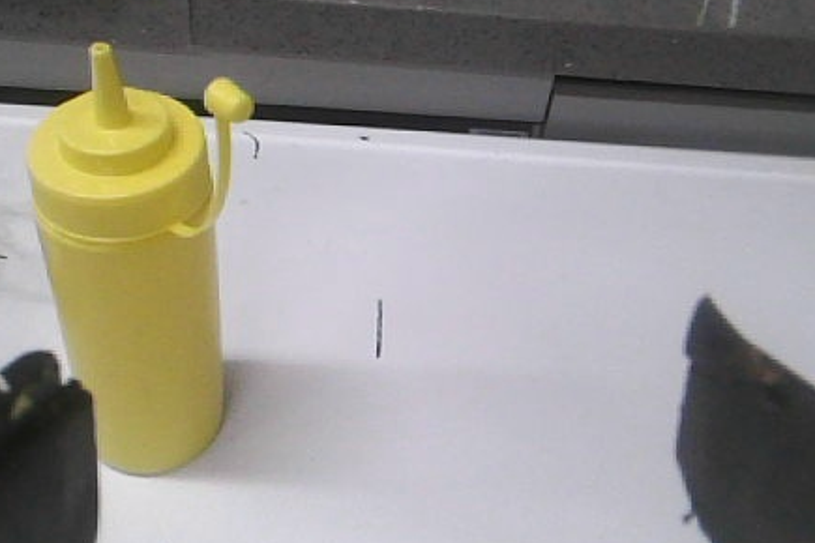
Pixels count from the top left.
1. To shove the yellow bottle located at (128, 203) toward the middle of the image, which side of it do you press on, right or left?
Left
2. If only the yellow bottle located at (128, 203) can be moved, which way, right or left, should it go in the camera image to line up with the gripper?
Right
